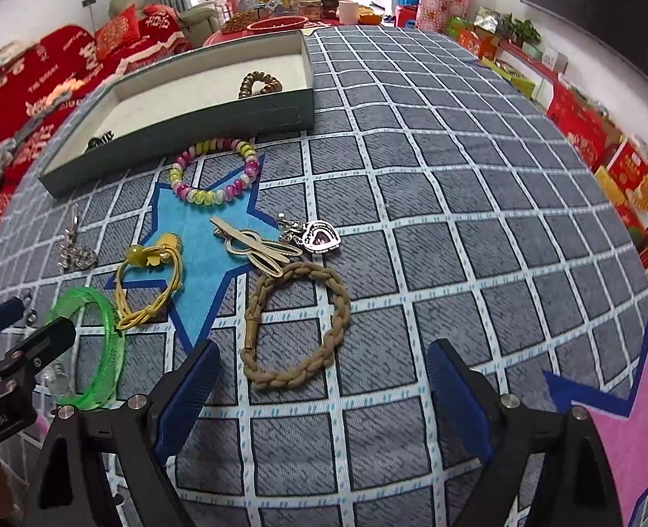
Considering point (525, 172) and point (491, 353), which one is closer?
point (491, 353)

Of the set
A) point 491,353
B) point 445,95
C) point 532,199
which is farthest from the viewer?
point 445,95

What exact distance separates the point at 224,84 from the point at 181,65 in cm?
11.2

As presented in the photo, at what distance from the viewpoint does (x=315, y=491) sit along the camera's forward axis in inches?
3.46

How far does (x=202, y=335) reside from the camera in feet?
0.409

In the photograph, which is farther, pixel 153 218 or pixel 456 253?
pixel 153 218

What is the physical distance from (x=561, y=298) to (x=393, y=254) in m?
0.110

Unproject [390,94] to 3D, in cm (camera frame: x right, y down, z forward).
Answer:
(6.2, -15.7, 22.6)

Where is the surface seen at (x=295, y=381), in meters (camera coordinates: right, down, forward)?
(-0.011, 0.048, 0.107)

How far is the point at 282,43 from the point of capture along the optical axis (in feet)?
0.923

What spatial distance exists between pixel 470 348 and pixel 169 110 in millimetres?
331

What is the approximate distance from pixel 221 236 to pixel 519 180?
0.692ft

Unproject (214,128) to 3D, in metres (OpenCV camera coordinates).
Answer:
(-0.082, -0.101, 0.183)

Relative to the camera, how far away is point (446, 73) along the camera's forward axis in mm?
265

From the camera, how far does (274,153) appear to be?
18.7 centimetres

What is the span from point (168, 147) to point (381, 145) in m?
0.165

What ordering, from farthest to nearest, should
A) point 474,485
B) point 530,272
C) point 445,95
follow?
1. point 445,95
2. point 530,272
3. point 474,485

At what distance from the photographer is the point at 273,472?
93mm

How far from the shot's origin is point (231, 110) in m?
0.172

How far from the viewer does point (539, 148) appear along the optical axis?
19.3cm

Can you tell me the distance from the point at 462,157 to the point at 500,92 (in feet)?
0.594

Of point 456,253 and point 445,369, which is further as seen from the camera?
point 456,253

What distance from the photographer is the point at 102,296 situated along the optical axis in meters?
0.125
